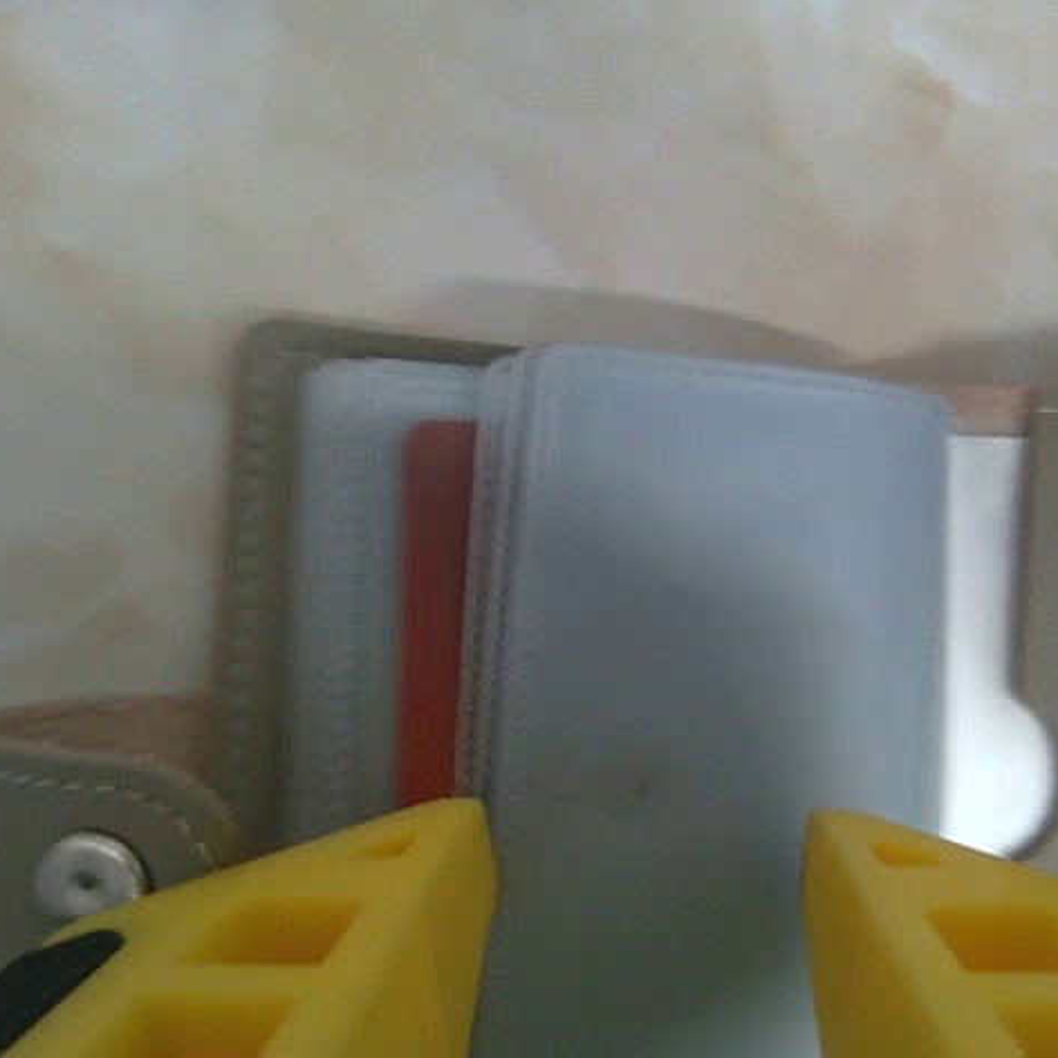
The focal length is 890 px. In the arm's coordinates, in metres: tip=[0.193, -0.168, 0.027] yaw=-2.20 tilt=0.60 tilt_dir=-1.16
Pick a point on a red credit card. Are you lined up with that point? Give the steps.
Red credit card: at (433, 610)
Spot straight below the gripper: (597, 808)
Offset right in the image ≈ -0.020 m
Offset up in the image ≈ 0.025 m
Image right, in the arm's axes = (cos(yaw), sin(yaw)) = (cos(-2.20), sin(-2.20)) = (-0.589, -0.808)
Image up, in the arm's axes = (-sin(yaw), cos(yaw)) = (0.808, -0.589)
Move = offset right * image right + offset up * image up = -0.020 * (-0.589, -0.808) + 0.025 * (0.808, -0.589) = (0.032, 0.001) m
Target = tip + move = (0.193, -0.168) + (0.032, 0.001) = (0.225, -0.167) m
Length of the move = sqrt(0.032^2 + 0.001^2) = 0.032 m
Lined up (within 0.02 m)? 0.032 >= 0.02, so no
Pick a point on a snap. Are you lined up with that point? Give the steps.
Snap: at (81, 873)
Spot straight below the gripper: (597, 808)
Offset right in the image ≈ -0.056 m
Offset up in the image ≈ -0.003 m
Image right, in the arm's axes = (cos(yaw), sin(yaw)) = (cos(-2.20), sin(-2.20)) = (-0.589, -0.808)
Image up, in the arm's axes = (-sin(yaw), cos(yaw)) = (0.808, -0.589)
Move = offset right * image right + offset up * image up = -0.056 * (-0.589, -0.808) + (-0.003) * (0.808, -0.589) = (0.031, 0.047) m
Target = tip + move = (0.193, -0.168) + (0.031, 0.047) = (0.224, -0.121) m
Length of the move = sqrt(0.031^2 + 0.047^2) = 0.056 m
Lined up (within 0.02 m)? 0.056 >= 0.02, so no
